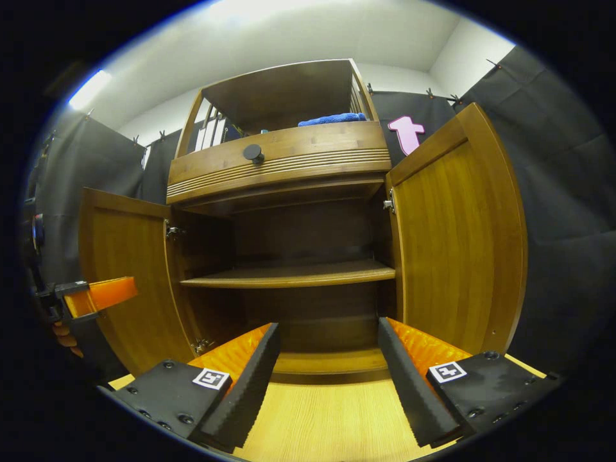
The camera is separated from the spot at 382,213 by 0.49 meters.
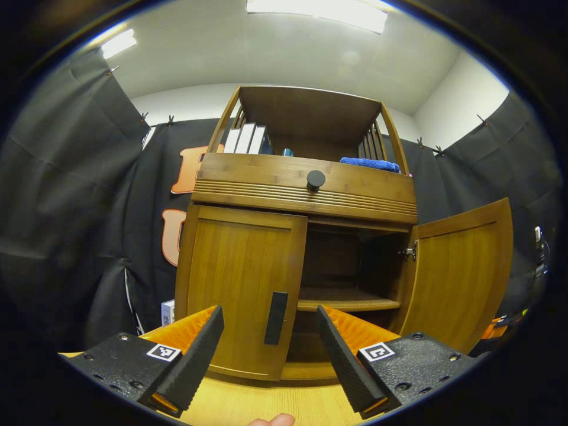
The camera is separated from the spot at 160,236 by 0.82 meters.
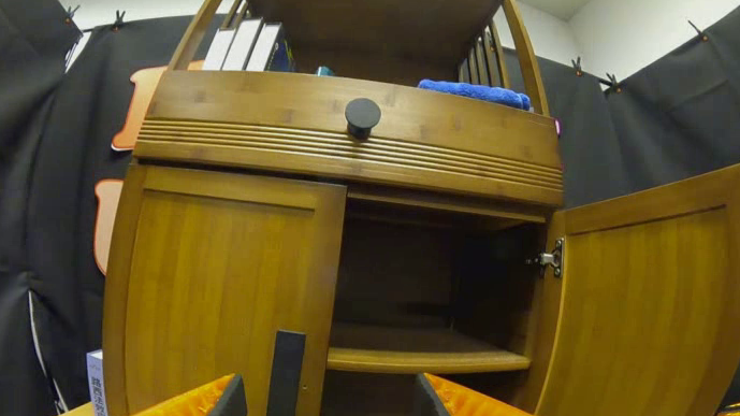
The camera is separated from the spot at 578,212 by 0.36 meters.
